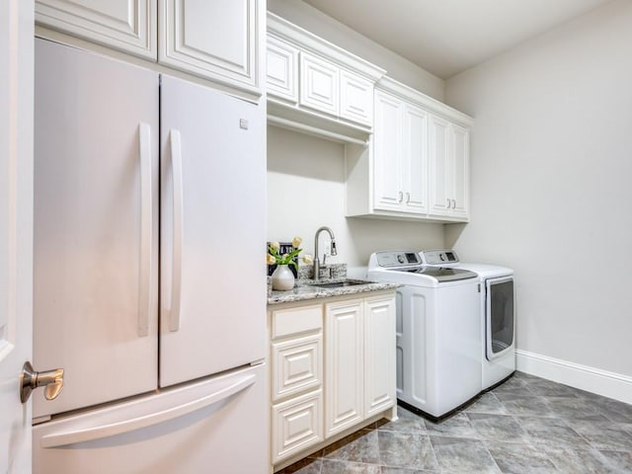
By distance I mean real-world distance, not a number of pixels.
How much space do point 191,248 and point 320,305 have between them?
796mm

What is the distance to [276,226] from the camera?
218 cm

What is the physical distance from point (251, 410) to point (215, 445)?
6.7 inches

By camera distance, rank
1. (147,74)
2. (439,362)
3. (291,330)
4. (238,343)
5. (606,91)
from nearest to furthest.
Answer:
(147,74)
(238,343)
(291,330)
(439,362)
(606,91)

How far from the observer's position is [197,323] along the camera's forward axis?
1130 millimetres

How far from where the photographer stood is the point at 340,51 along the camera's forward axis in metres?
2.03

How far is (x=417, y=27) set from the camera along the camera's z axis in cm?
260

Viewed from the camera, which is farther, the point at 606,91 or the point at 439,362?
the point at 606,91

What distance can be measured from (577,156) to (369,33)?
1.98 metres

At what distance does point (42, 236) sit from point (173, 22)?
0.85 m

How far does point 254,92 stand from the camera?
1.31 meters

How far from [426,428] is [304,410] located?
35.0 inches

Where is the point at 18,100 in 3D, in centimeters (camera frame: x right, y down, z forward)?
(-51, -23, 54)

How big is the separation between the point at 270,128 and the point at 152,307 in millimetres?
1516

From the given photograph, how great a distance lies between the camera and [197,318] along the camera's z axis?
3.71 ft

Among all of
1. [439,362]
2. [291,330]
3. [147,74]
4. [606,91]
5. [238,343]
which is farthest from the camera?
[606,91]

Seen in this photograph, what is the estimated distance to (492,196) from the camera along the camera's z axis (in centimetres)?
304

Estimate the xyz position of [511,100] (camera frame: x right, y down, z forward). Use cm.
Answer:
(181, -127, 291)

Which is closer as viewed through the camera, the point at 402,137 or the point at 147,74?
the point at 147,74

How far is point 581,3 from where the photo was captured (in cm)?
236

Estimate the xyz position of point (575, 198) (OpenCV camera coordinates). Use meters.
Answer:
(2.09, -0.31, 2.53)

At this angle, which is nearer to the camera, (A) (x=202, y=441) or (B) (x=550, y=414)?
(A) (x=202, y=441)

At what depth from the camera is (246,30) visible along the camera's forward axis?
1.31 metres
